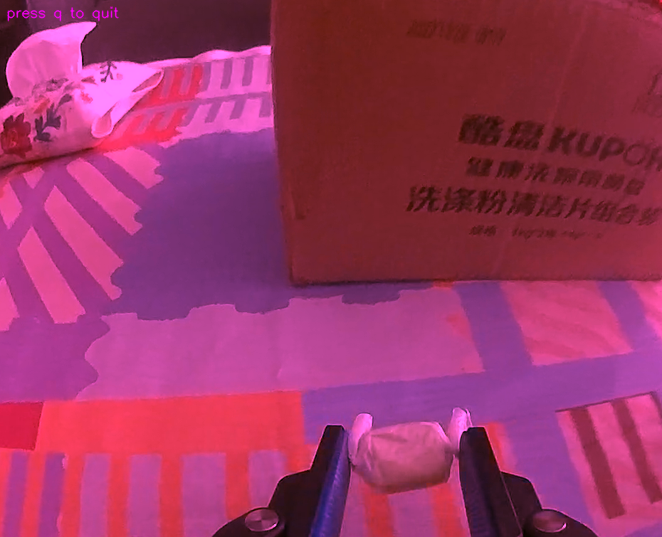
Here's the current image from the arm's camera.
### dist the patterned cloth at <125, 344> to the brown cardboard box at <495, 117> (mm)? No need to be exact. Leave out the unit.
185

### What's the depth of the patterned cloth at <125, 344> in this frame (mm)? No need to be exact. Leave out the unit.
189

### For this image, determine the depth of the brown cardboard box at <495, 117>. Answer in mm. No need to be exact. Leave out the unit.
145

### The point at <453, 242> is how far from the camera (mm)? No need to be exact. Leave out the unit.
192

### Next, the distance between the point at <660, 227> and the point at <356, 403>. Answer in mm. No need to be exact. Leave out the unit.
179

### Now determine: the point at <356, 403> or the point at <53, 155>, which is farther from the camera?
point at <53, 155>

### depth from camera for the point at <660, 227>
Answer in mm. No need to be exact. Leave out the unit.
180

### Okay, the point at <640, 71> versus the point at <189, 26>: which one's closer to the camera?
point at <640, 71>

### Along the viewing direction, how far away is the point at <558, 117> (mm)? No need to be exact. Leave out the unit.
142

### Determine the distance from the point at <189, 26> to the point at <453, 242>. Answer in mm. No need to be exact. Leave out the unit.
564

